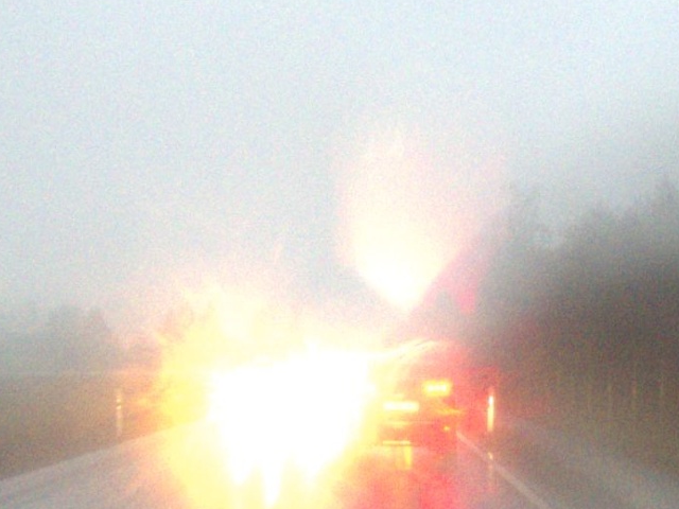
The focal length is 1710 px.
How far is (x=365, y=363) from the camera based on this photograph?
25.3 meters

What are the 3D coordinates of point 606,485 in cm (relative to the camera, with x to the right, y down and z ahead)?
(320, 263, 2029)

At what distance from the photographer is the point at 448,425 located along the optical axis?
83.0ft

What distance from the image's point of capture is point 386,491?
83.0 feet

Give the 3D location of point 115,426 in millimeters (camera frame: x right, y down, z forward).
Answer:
(-5171, 3801, 39788)

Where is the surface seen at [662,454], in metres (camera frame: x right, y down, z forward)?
(6.02, 3.54, 31.55)

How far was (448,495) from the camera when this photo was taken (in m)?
25.1

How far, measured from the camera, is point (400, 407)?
25.3 m

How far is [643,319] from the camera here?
47.5 metres

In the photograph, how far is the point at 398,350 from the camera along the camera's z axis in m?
25.5

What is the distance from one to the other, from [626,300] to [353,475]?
78.1ft

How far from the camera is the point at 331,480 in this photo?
2523 cm

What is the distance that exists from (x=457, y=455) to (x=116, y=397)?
16.3 m

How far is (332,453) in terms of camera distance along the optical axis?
82.7ft
